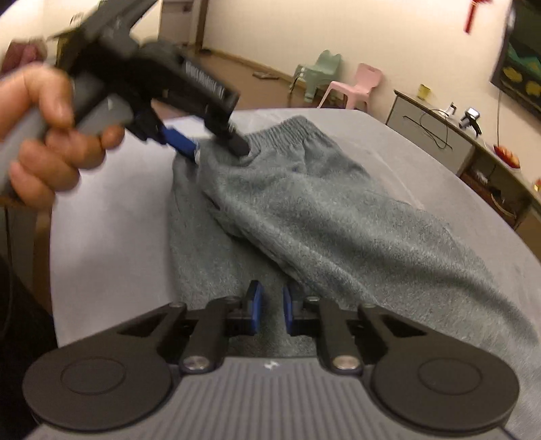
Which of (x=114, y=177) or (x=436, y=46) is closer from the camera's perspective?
(x=114, y=177)

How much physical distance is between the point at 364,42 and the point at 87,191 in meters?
2.39

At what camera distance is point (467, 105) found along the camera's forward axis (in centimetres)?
122.9

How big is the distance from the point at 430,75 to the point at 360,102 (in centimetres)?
67.7

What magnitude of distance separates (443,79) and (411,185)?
1776 mm

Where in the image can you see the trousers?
(338, 210)

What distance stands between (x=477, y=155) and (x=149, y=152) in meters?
1.75

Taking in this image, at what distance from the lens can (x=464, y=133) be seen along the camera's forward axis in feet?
3.62

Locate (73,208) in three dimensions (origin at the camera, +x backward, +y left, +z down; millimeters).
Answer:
(-196, 200, -26)

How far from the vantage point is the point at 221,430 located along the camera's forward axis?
39 mm

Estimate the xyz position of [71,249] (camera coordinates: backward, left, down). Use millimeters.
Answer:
(-167, 172, 12)

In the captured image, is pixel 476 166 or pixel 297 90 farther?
pixel 297 90

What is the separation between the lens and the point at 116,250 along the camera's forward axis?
0.18 m

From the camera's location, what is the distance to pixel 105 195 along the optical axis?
0.21 meters

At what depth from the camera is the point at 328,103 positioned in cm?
206.1

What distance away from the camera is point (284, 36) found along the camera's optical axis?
2252 mm

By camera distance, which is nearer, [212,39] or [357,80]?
[357,80]

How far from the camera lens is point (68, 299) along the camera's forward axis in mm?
138
